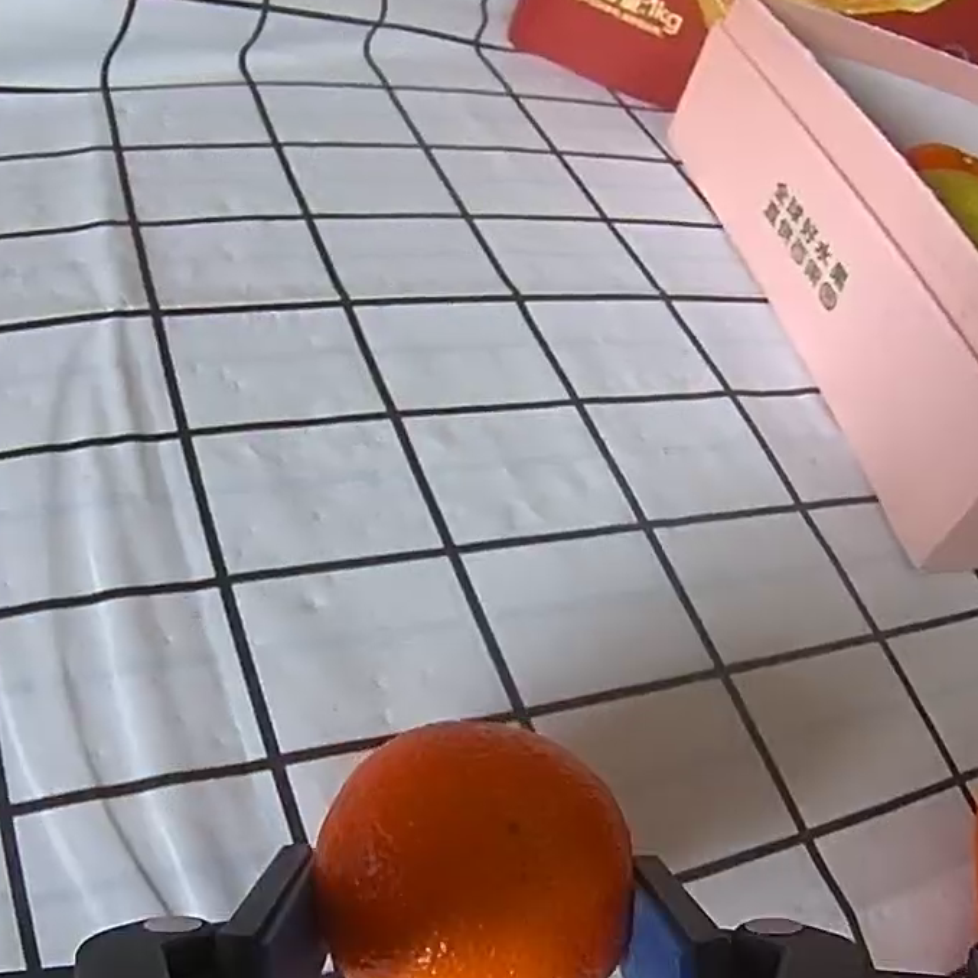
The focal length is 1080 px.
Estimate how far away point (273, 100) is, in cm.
31.2
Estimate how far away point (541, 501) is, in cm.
23.6
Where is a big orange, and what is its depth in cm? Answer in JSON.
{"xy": [472, 854], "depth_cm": 12.5}
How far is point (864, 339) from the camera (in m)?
0.270
